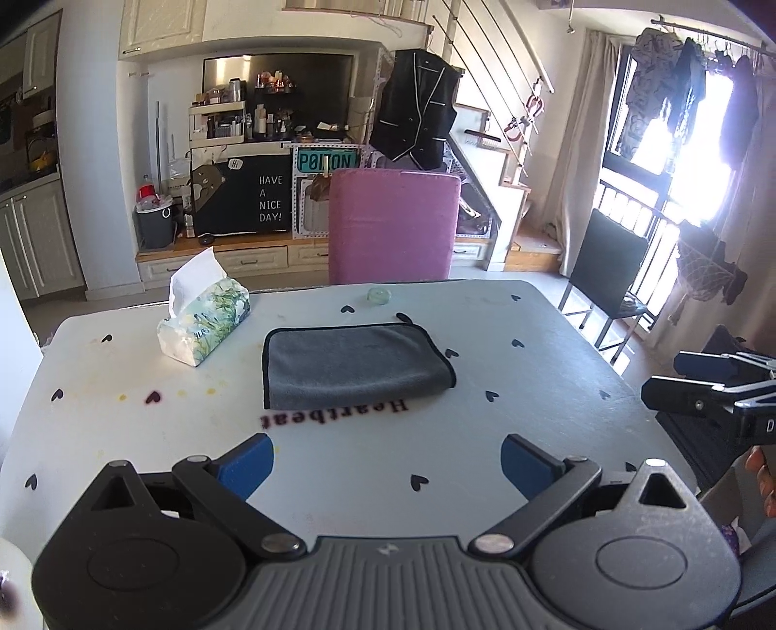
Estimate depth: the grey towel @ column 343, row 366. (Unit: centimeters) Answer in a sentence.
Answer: The depth of the grey towel @ column 343, row 366 is 58.5 centimeters.
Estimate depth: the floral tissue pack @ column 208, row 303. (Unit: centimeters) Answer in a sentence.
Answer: The depth of the floral tissue pack @ column 208, row 303 is 56.2 centimeters.
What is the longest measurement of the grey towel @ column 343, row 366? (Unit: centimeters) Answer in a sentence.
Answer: At its longest, the grey towel @ column 343, row 366 measures roughly 29.9 centimeters.
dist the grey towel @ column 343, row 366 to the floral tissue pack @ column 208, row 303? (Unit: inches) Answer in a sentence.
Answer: As the crow flies, the grey towel @ column 343, row 366 to the floral tissue pack @ column 208, row 303 is 10.2 inches.
